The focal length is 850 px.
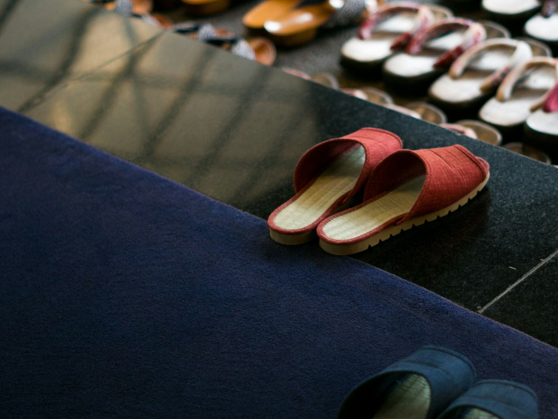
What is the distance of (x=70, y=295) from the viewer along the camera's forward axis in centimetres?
155

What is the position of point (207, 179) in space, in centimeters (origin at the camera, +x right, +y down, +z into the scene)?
(-15, -6, 179)

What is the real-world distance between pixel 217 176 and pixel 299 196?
24 centimetres

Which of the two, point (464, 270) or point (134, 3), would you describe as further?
point (134, 3)

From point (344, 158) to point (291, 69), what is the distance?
3.07ft

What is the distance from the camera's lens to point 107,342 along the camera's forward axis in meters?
1.45

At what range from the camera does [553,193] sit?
1586 millimetres

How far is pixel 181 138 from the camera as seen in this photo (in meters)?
1.92

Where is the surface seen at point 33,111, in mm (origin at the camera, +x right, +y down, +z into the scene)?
(-585, -235, 2080)

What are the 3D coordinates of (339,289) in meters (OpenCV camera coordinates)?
(0.10, 0.14, 1.46)

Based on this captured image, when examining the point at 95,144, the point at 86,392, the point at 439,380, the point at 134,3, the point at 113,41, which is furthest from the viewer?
the point at 134,3

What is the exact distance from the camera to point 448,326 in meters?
1.35

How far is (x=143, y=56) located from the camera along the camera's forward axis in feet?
7.25

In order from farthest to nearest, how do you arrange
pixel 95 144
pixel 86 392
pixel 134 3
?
pixel 134 3, pixel 95 144, pixel 86 392

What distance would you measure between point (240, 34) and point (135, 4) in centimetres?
42

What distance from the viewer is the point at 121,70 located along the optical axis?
7.13ft

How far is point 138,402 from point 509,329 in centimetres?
59

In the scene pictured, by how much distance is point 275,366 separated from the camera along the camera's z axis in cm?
135

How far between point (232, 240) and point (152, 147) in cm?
41

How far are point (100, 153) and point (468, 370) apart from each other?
1.04m

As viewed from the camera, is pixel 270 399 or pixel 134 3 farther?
pixel 134 3

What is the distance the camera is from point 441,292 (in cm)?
142

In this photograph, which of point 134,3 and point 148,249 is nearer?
point 148,249
